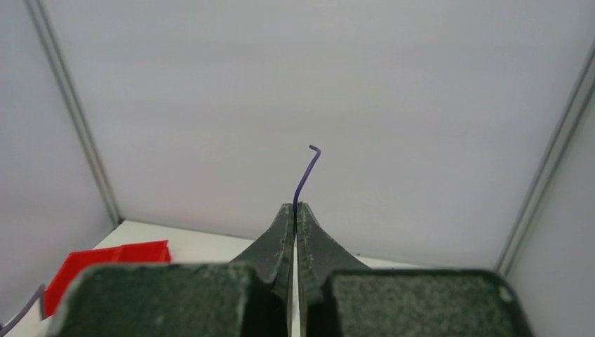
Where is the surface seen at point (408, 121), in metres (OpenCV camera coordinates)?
(0.247, -0.113, 0.680)

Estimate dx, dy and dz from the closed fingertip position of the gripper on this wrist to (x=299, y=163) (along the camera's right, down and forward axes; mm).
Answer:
(4, -38, 637)

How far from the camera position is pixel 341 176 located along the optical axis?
2.557 ft

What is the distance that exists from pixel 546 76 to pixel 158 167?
0.963m

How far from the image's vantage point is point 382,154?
72.9cm

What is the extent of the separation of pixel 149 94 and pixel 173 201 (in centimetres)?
33.2

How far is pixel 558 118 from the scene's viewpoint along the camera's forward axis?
61.2 centimetres

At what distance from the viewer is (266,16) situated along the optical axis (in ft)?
2.105

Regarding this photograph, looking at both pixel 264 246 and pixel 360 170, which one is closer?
pixel 264 246

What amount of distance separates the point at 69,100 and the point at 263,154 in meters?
0.559

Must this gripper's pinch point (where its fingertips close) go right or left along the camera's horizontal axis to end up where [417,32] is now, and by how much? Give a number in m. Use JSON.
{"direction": "right", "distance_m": 0.238}

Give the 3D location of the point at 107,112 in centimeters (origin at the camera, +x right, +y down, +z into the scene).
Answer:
(-53.3, -16.3, 84.0)

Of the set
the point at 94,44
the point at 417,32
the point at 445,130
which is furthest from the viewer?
the point at 94,44

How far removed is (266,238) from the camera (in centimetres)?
9.7

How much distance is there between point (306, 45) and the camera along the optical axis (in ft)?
2.136

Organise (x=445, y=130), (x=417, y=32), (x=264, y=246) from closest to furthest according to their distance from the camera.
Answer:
(x=264, y=246) → (x=417, y=32) → (x=445, y=130)

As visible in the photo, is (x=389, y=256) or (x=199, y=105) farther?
(x=389, y=256)

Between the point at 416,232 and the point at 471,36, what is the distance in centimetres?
48.1

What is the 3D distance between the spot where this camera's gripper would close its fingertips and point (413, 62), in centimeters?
58.3

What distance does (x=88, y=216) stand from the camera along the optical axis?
93.0 cm

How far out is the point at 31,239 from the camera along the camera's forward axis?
76.4 cm

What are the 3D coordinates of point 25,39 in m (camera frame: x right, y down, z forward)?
(-0.641, -0.309, 0.707)

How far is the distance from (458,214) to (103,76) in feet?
3.229

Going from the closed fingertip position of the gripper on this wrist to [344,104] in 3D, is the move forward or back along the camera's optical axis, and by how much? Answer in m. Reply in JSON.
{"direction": "forward", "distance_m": 0.545}

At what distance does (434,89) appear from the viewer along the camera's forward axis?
0.637 metres

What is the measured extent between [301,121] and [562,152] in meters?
0.558
